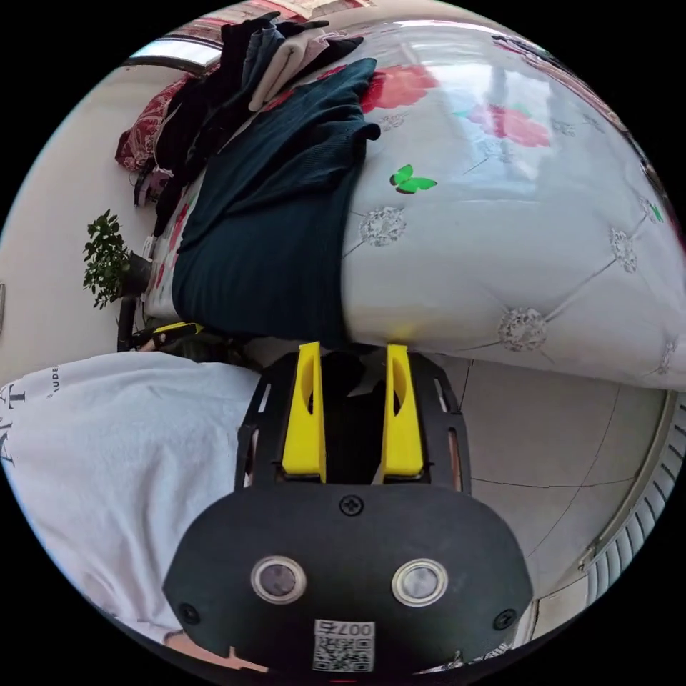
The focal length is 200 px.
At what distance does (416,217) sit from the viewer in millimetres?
136

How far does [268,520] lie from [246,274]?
0.28 metres

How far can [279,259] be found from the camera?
0.692 ft

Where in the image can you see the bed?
(515,236)

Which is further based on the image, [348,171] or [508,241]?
[348,171]

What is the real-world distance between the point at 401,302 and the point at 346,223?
0.09 metres

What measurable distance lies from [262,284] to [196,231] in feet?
1.19

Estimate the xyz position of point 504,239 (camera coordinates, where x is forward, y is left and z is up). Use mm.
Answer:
(103, -117, 79)

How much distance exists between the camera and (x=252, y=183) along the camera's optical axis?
9.55 inches

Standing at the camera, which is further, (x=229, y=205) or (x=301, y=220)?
(x=229, y=205)

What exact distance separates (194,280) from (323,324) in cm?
35.2

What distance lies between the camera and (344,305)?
185mm

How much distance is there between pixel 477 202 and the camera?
0.11 metres

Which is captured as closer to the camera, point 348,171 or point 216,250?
point 348,171

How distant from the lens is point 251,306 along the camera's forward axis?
25.4 cm

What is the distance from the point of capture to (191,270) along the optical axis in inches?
14.20

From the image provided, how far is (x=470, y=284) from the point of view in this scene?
0.13 m

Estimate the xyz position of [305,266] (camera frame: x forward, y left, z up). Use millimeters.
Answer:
(193, 38, 85)
